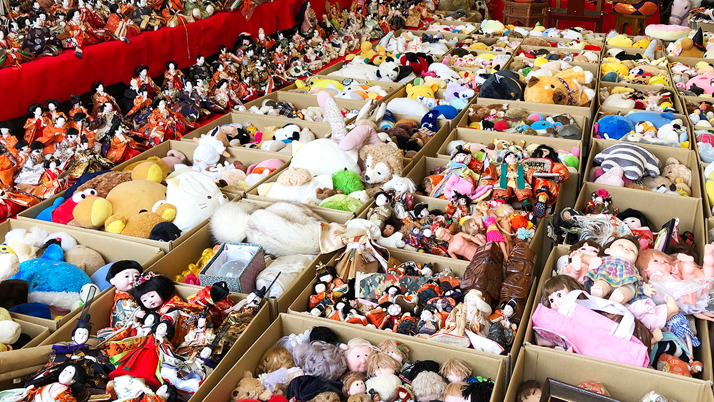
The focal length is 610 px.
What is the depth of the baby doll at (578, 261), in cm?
205.3
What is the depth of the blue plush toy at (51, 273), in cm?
197.3
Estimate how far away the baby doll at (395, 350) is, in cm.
175.2
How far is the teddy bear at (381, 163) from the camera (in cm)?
269.9
